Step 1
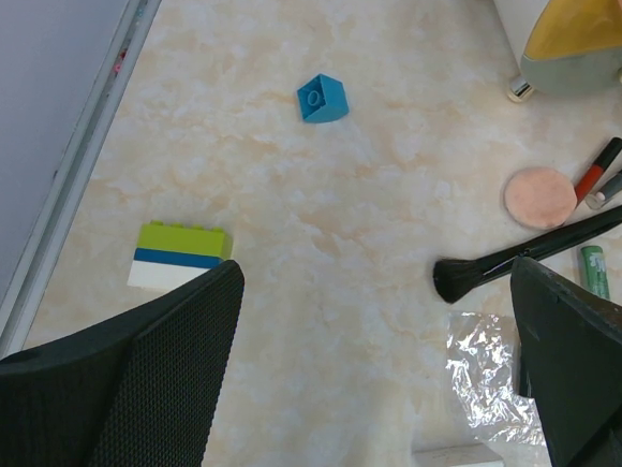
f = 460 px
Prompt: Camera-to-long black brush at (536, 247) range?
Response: 391mm.

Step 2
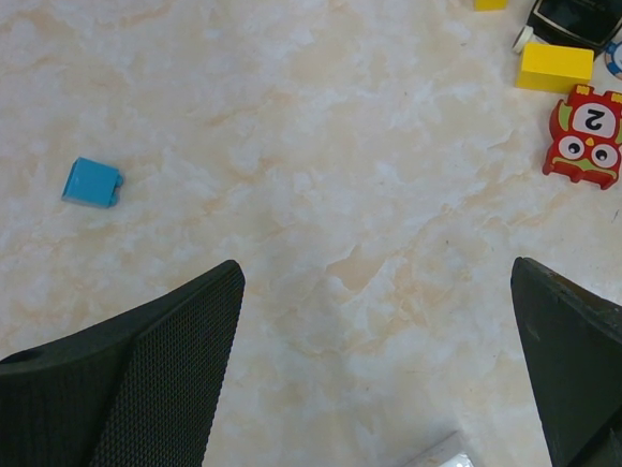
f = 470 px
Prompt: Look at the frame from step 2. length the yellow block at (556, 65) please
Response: I make the yellow block at (556, 65) about 52mm.

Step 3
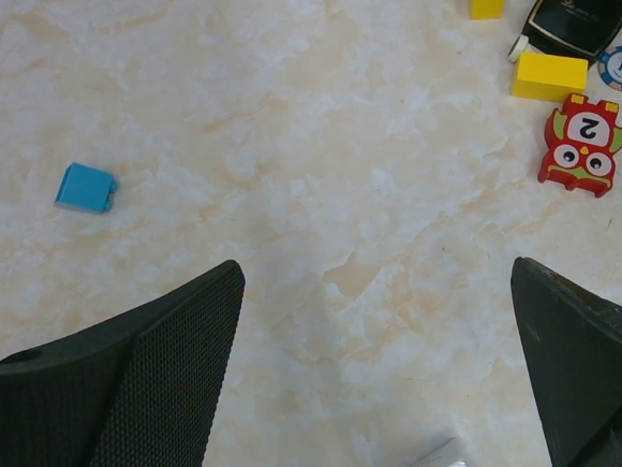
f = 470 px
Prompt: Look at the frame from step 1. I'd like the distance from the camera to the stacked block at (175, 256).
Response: I'd say 347mm.

